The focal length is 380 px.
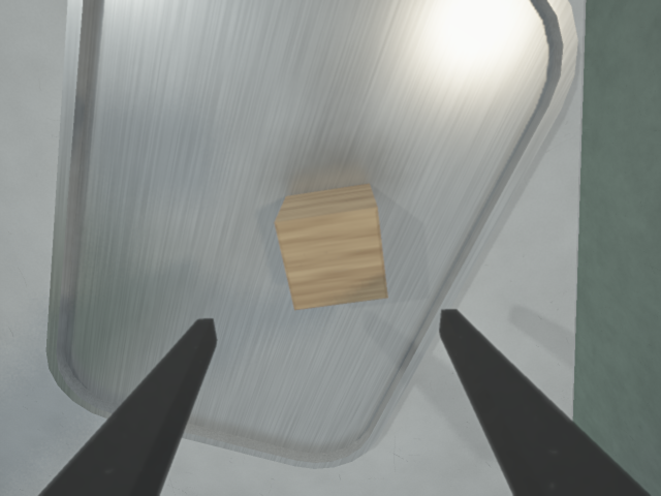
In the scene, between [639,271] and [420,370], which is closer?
[420,370]

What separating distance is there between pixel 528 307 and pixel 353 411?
0.122 meters

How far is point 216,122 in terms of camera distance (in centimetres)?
17.1

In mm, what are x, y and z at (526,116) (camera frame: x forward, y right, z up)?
(168, 87, 58)

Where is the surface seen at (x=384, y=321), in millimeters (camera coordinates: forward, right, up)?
(212, 30, -41)

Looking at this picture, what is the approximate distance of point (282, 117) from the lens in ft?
0.558

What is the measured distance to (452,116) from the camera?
169 millimetres

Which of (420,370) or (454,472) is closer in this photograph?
(420,370)

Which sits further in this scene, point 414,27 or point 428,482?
point 428,482

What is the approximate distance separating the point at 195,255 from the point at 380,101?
0.119m

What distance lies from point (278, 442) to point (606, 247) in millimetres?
781

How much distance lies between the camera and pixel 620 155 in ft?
2.177

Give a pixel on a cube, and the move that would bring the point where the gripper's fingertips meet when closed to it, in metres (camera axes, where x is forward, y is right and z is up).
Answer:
[332, 247], offset (0.033, 0.001, 0.024)

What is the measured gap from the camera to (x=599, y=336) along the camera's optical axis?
0.843 m

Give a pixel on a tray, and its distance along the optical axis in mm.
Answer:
[260,131], 173 mm

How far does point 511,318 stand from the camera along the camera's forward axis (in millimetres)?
214

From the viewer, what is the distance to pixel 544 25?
0.155 metres

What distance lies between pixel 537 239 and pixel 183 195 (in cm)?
18.0

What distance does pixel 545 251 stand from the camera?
197 mm
